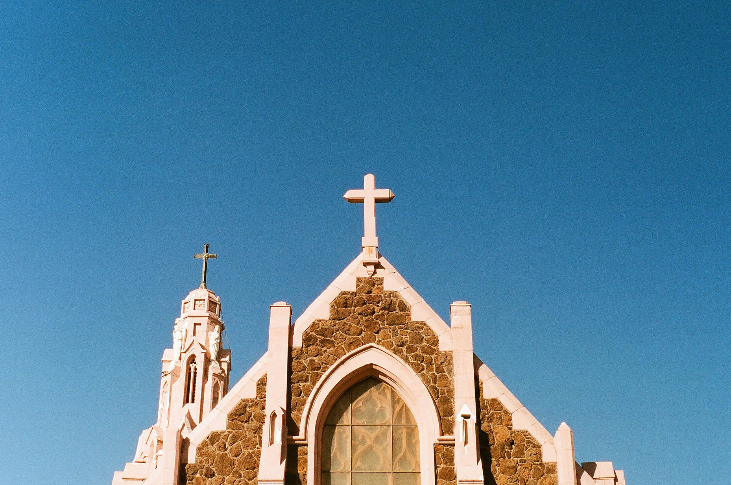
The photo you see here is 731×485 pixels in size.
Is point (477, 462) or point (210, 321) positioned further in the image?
point (210, 321)

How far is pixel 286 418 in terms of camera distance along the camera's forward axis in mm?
16023

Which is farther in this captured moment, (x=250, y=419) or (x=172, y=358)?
(x=172, y=358)

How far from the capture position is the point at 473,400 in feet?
53.0

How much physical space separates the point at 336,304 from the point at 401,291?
1.24m

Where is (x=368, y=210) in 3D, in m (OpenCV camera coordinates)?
(0.07, -0.63, 18.06)

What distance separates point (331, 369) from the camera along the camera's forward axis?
16427mm

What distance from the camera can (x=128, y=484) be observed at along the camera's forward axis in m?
16.0

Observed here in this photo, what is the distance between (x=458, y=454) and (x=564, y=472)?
185 cm

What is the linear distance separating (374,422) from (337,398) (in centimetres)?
81

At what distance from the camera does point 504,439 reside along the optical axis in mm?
15990

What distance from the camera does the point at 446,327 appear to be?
1691cm

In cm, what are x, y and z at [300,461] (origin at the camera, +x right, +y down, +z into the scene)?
(-113, 379, 1577)

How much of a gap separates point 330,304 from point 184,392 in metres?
18.0

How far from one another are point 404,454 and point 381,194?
5171 mm

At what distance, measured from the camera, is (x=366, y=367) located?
54.3 feet

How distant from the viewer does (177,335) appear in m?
34.9

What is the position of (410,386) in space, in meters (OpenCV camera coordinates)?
(0.82, 2.59, 16.41)

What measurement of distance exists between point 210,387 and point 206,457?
18215mm

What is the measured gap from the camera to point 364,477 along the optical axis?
52.3ft

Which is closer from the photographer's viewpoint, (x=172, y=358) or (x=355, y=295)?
(x=355, y=295)
